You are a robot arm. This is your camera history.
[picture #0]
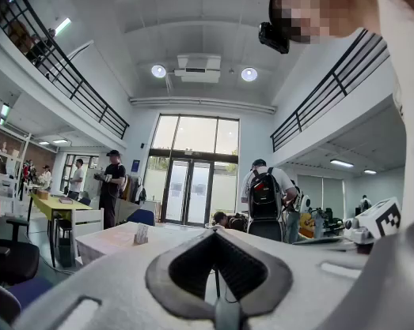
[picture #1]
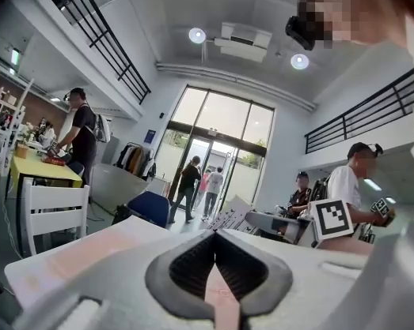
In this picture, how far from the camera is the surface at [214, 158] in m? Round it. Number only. 3.9
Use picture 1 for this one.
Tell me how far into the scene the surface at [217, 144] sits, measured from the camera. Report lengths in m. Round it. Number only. 4.0
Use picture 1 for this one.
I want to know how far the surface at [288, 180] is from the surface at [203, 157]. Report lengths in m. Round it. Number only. 2.9
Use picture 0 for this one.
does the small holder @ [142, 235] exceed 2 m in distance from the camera No.
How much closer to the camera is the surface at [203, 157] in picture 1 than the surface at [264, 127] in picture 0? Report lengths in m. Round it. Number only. 0.6
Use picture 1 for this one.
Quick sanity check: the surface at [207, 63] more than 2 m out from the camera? Yes.
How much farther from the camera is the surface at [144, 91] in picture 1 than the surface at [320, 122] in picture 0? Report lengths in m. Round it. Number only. 2.0
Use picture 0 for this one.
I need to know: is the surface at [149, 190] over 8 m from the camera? No.
